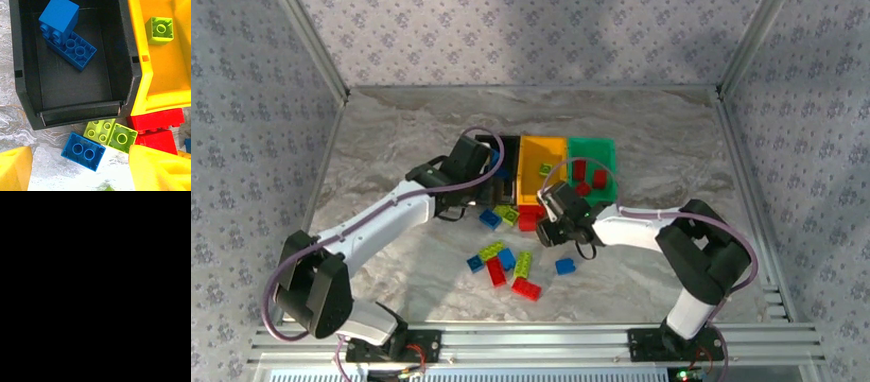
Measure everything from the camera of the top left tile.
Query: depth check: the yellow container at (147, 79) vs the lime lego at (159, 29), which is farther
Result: Farther: the lime lego
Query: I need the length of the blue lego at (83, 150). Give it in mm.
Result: Maybe 48mm.
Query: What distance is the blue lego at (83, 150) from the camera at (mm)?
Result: The blue lego at (83, 150) sits about 199mm away.
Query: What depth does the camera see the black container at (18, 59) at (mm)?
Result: About 145mm.
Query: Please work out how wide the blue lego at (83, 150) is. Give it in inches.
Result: Roughly 1.2in.
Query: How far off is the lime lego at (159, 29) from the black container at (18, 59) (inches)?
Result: I'd say 7.9in.
